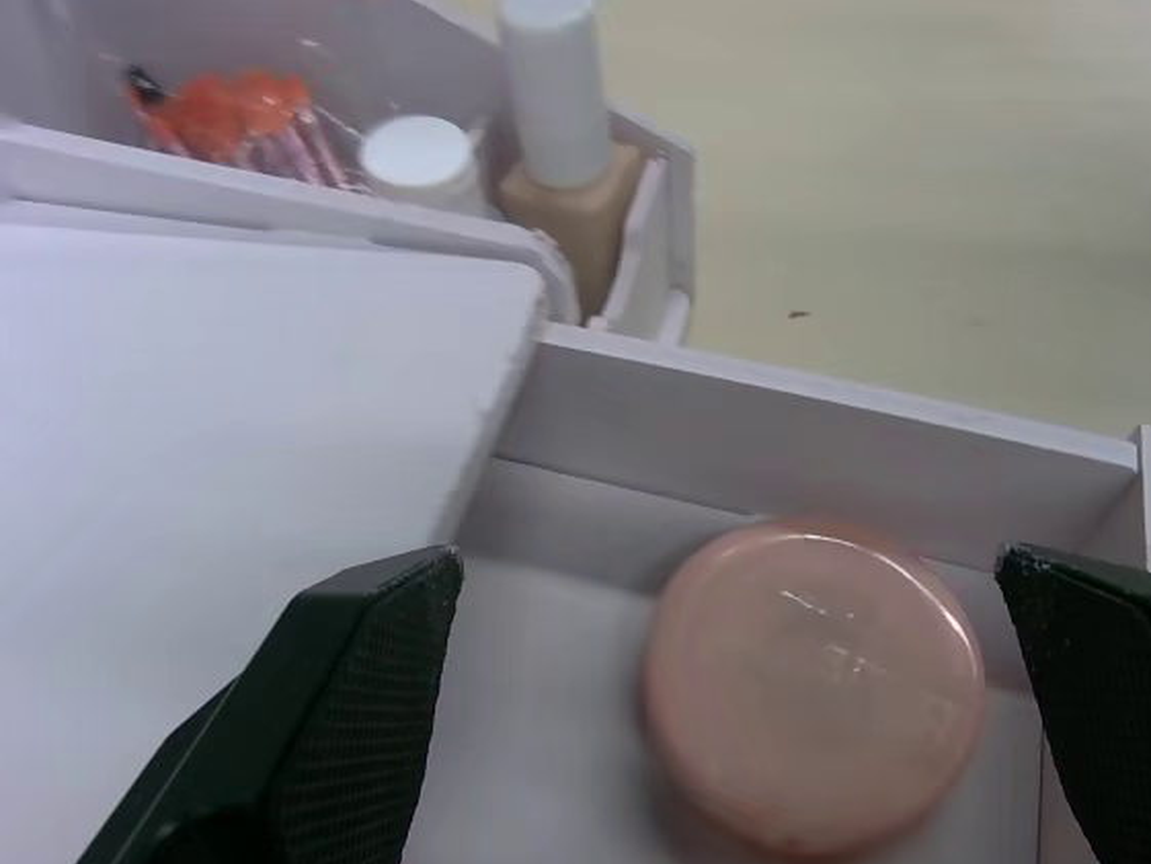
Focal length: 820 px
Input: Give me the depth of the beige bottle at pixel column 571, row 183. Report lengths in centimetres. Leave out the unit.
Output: 20.9
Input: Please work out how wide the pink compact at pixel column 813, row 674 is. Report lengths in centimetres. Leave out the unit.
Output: 5.2
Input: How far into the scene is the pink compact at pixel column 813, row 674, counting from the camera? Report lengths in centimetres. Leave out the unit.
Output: 12.5
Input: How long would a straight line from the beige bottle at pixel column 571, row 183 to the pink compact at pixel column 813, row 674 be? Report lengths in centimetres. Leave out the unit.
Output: 14.3
